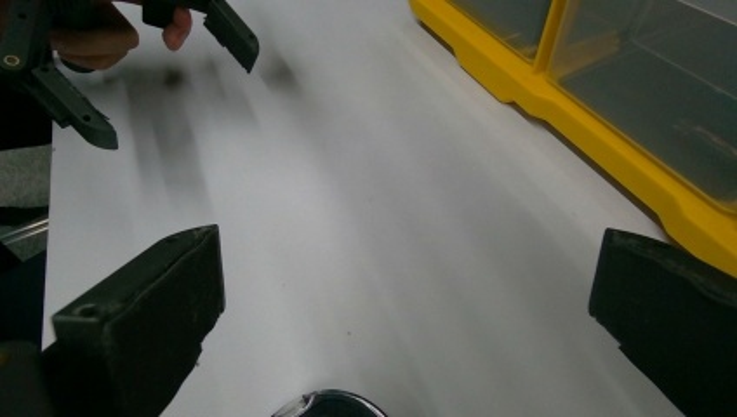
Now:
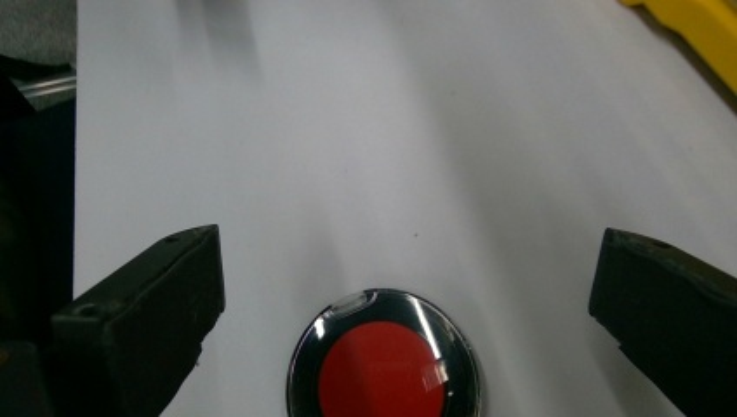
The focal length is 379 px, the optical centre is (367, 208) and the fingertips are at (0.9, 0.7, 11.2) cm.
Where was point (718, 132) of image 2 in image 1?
[595, 196]
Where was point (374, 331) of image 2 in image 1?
out of view
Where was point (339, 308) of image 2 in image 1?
[282, 415]
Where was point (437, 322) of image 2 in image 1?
[370, 415]
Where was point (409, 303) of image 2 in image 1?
[345, 401]
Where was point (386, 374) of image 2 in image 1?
out of view
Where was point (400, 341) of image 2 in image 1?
out of view
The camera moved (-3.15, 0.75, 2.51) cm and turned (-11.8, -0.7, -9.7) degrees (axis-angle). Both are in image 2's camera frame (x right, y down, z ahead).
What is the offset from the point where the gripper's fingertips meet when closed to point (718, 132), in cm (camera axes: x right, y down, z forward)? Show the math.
Same point in image 1: (595, 196)
Lens distortion: small
With the camera's turn undone = (595, 196) rotated by (11.8, 0.7, 9.7) degrees = (611, 157)
Parallax in x = 611 - 718 = -107 px
Pixels from centre = 611 - 367 = 244 px
Depth = (focal length * move right - pixels from centre * move ahead) / parallax = (379 * (-3.15) - 244 * 2.51) / (-107) = (-1193.85 - 612.44) / (-107) = -1806.29 / (-107) = 16.9 cm
Right of the camera = (x - centre x) * depth / focal length = (718 - 367) * 16.9 / 379 = 15.7 cm
Down from the camera = (y - centre y) * depth / focal length = (132 - 208) * 16.9 / 379 = -3.4 cm
Offset = (right, down, depth) - fingertips = (15.7, -3.4, 16.9) - (0.9, 0.7, 11.2) = (14.8, -4.1, 5.7) cm
Would closing now pinch that exact spot? no
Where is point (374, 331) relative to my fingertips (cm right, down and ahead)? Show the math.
Same point in image 1: out of view, so can't triangulate
Depth: about 12.5 cm
Right of the camera = (x - centre x) * depth / focal length = (374 - 367) * 12.5 / 379 = 0.2 cm
Down from the camera = (y - centre y) * depth / focal length = (331 - 208) * 12.5 / 379 = 4.1 cm
Offset = (right, down, depth) - fingertips = (0.2, 4.1, 12.5) - (0.9, 0.7, 11.2) = (-0.7, 3.4, 1.3) cm
Would closing now pinch that exact spot? no
